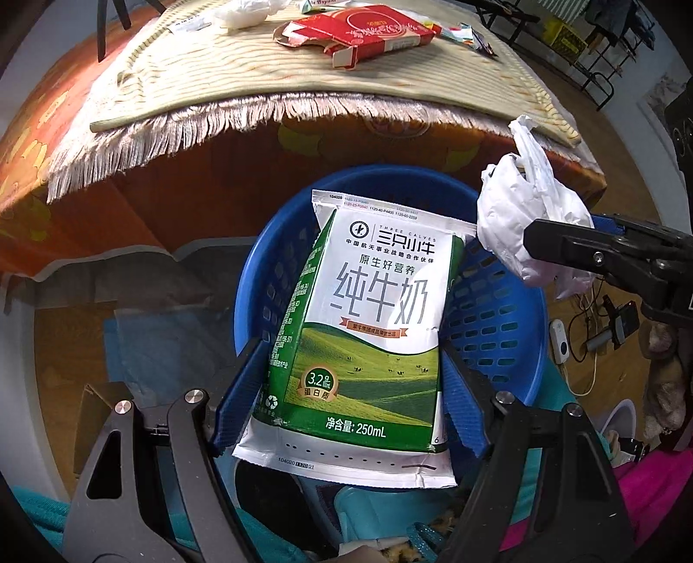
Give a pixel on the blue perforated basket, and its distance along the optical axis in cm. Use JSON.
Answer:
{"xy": [498, 334], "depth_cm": 24.0}

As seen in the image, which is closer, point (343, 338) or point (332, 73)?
point (343, 338)

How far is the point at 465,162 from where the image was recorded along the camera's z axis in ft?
0.686

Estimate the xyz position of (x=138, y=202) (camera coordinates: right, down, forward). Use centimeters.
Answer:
(-18.0, -6.2, 17.3)

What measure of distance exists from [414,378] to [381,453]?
3.4 centimetres

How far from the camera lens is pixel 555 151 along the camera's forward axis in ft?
0.665

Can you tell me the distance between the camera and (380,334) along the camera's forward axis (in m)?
0.111

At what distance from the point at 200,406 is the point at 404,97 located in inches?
8.46

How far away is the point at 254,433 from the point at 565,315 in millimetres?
733

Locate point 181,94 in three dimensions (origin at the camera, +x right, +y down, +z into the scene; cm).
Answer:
(-11.7, -12.7, 13.0)

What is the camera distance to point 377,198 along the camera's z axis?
0.748 feet

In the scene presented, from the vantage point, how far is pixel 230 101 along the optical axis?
136 millimetres

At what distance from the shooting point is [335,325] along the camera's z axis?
0.111 m

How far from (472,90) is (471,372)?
9.56 inches

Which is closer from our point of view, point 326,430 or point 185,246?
point 326,430

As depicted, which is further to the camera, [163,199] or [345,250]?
[163,199]

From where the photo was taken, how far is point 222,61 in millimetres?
145

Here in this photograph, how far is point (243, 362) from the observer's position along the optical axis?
9.0 cm
